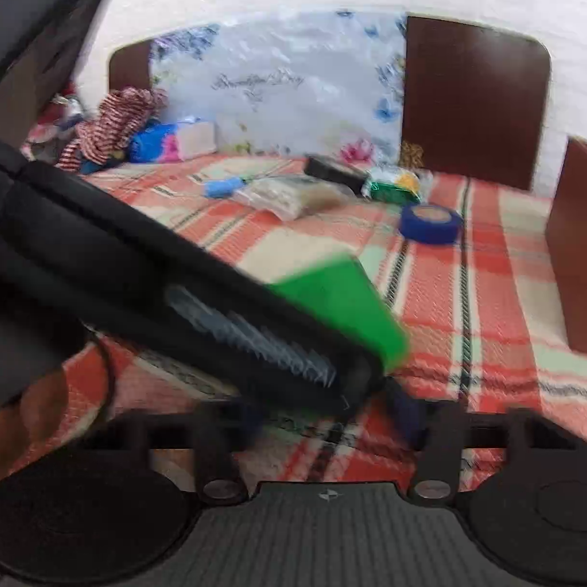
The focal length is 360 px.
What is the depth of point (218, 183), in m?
0.361
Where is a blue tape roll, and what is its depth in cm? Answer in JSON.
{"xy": [422, 223], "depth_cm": 28.8}
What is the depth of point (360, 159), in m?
0.516
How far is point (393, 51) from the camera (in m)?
0.415
